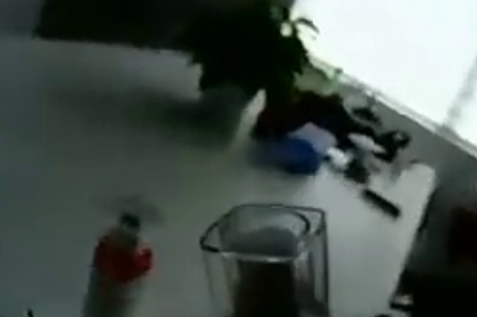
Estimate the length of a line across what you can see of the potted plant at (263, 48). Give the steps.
Physical size ≈ 28.0 cm
Edge pixels: (201, 71), (302, 35)
Size in pixels = √((302 - 201)² + (71 - 35)²) = 107 px
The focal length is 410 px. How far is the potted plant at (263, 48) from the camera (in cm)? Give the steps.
Distance from the camera = focal length · physical size / size in pixels = 410 · 28.0 / 107 = 107.3 cm
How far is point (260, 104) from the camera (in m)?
1.168
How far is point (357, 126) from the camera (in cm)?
138.9
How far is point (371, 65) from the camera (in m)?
2.293
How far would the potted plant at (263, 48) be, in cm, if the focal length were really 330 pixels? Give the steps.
Distance from the camera = focal length · physical size / size in pixels = 330 · 28.0 / 107 = 86.4 cm
